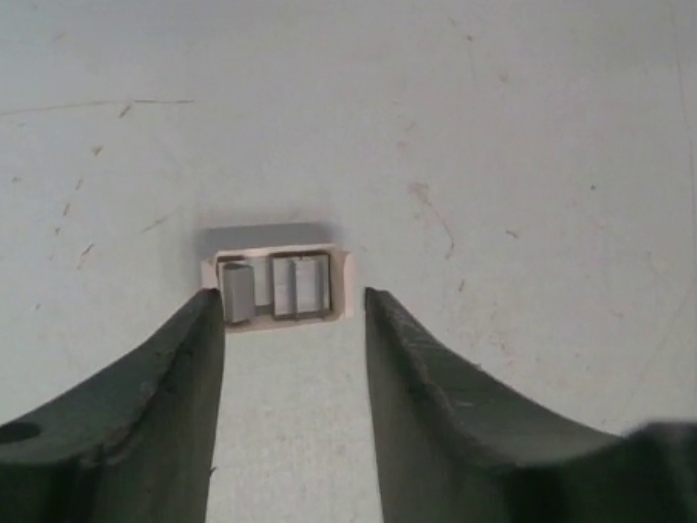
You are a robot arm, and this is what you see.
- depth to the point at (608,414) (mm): 375
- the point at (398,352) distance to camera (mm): 107
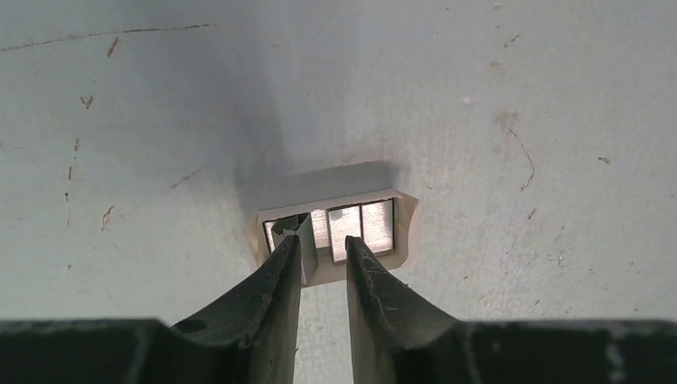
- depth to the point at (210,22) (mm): 122
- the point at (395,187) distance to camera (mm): 167
